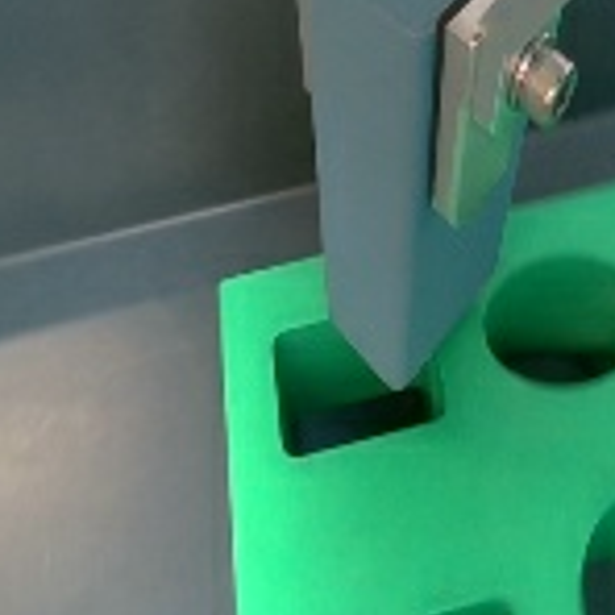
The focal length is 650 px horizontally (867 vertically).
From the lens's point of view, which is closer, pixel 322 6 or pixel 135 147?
pixel 322 6

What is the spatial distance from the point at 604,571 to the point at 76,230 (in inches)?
9.70

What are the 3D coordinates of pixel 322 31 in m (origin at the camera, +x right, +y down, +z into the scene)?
(0.003, -0.040, 0.123)

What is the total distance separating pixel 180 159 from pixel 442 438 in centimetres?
16.1

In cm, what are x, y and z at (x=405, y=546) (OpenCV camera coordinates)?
(2.8, 5.1, 18.6)

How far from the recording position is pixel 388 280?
6.24 inches

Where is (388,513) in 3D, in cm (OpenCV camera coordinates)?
(2.4, 4.5, 19.0)

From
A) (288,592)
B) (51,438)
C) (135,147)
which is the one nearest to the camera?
(288,592)

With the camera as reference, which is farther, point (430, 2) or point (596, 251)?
point (596, 251)

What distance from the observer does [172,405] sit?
0.269 meters

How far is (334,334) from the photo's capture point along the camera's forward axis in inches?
8.85

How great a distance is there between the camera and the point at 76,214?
0.998 feet

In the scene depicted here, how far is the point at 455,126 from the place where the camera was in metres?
0.115

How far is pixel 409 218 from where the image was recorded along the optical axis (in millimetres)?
138

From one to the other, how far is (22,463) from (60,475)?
0.017 meters

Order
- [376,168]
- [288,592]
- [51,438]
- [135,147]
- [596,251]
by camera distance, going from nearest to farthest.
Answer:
[376,168]
[288,592]
[596,251]
[51,438]
[135,147]

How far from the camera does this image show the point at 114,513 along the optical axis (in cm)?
25.4

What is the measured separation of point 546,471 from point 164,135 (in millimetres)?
192

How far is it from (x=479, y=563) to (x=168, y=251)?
0.180 m

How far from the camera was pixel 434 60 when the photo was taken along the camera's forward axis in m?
0.109

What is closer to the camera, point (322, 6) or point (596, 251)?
point (322, 6)

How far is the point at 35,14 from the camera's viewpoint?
25.7 centimetres

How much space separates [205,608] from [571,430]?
0.133m
